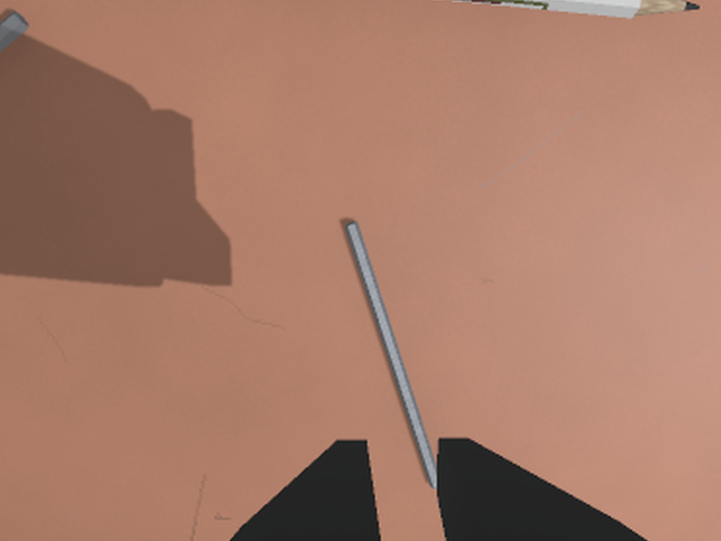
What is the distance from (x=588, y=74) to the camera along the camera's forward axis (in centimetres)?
15.4

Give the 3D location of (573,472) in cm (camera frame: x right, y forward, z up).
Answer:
(5.8, 18.0, -5.5)

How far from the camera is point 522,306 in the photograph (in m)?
0.167

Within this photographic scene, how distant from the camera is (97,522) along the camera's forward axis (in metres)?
0.178

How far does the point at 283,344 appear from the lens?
0.549 feet

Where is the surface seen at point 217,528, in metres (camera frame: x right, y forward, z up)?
(-0.039, 0.180, -0.071)

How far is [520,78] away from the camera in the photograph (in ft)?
0.503

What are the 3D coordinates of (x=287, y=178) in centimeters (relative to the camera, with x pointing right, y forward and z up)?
(-1.8, 15.7, 2.2)

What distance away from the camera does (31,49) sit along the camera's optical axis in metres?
0.147

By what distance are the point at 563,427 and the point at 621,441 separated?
0.054 feet

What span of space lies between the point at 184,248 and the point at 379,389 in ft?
0.201

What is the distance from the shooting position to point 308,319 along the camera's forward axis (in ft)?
0.545

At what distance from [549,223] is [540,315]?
0.024 metres

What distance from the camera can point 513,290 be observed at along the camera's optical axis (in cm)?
16.6

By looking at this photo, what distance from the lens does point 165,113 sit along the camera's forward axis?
152 millimetres
